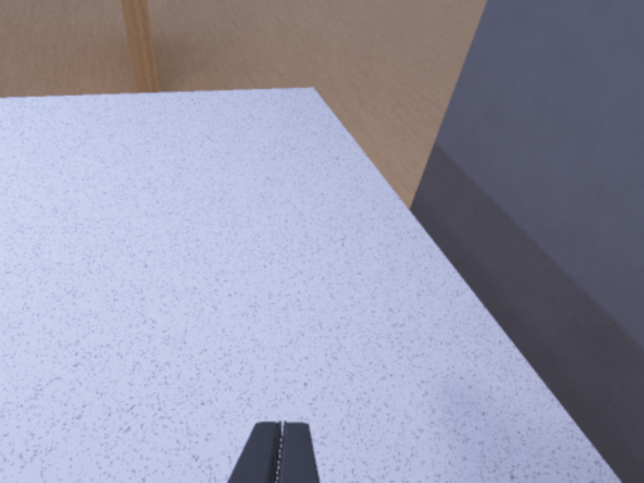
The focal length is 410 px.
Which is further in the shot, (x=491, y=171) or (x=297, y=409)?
(x=491, y=171)

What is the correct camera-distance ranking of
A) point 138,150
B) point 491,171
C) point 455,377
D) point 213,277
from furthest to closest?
point 491,171, point 138,150, point 213,277, point 455,377

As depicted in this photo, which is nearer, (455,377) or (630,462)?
(455,377)

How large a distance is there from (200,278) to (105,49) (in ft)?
8.508

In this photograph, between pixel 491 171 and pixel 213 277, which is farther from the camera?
pixel 491 171

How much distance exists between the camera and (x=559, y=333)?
63.0 cm

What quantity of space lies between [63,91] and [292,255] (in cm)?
214.3

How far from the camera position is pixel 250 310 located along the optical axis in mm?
326

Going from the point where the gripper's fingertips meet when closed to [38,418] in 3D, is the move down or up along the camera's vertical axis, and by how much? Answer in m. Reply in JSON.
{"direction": "down", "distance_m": 0.048}

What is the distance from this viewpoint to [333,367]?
0.300m

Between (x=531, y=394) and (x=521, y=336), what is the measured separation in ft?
1.434

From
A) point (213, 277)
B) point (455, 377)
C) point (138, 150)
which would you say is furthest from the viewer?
point (138, 150)

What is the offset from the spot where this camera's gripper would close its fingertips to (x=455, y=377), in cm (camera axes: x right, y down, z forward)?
(11.2, 4.3, 17.9)

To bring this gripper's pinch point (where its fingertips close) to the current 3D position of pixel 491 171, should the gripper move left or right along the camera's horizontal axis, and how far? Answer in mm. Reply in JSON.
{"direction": "right", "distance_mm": 301}

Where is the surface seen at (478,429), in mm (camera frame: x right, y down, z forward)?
(107, 128, 282)

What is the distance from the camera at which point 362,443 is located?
264 millimetres

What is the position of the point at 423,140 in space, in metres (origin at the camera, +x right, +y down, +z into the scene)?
(0.522, -0.522, 2.128)

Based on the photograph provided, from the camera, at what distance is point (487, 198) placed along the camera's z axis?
0.721 m

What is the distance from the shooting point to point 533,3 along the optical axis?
0.579 metres

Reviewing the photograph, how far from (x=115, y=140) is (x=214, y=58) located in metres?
2.301

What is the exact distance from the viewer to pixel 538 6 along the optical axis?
573 millimetres

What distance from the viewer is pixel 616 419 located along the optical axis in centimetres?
56.6

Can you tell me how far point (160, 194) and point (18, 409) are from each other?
21.8cm

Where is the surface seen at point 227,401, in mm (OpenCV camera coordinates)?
(-62, 105, 271)

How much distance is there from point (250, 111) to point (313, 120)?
0.085 m

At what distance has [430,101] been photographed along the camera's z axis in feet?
8.167

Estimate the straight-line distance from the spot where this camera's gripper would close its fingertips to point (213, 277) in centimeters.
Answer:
23.1
